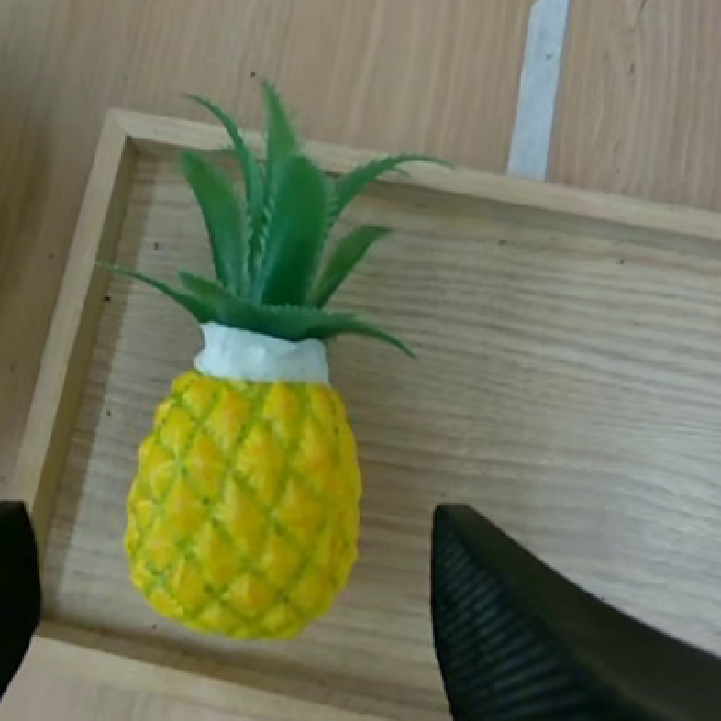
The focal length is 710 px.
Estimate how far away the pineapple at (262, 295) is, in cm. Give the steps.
Physical size ≈ 12.4 cm
Edge pixels: (237, 637), (278, 96)
Size in pixels = sqrt((278 - 237)^2 + (637 - 96)^2) = 543 px
Distance from the camera = focal length * physical size / size in pixels = 710 * 12.4 / 543 = 16.2 cm
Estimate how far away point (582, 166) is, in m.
0.225
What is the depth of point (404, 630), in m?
0.200
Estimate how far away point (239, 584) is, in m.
0.151
